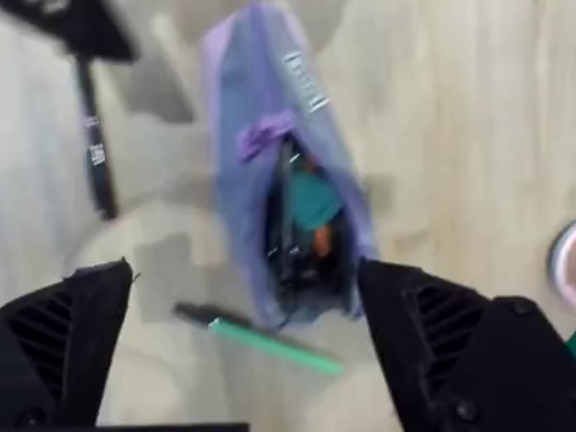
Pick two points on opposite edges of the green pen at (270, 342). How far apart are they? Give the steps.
Physical size ≈ 14.7 cm
Endpoints: (176, 304), (341, 372)
Size in the image = √((341 - 176)² + (372 - 304)²) = 178 px
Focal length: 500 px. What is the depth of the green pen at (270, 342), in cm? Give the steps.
Depth = focal length × physical size / size in the image = 500 × 14.7 / 178 = 41.3 cm
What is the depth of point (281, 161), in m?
0.31
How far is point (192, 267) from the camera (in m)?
0.40
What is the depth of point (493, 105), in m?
0.38
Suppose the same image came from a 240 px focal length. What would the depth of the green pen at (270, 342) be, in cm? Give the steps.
Depth = focal length × physical size / size in the image = 240 × 14.7 / 178 = 19.8 cm
